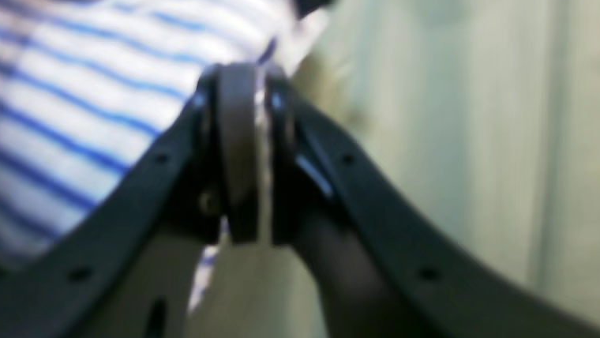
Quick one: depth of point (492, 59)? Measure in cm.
28.6
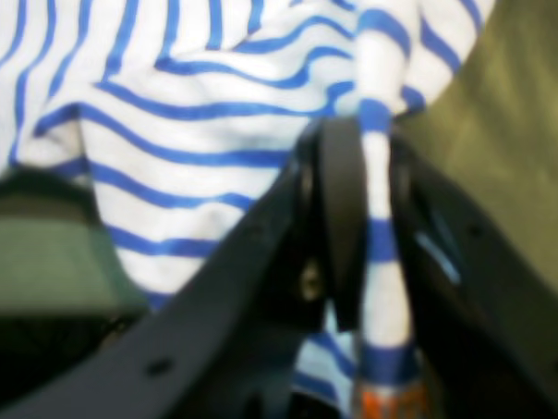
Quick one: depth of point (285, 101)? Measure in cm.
16.7
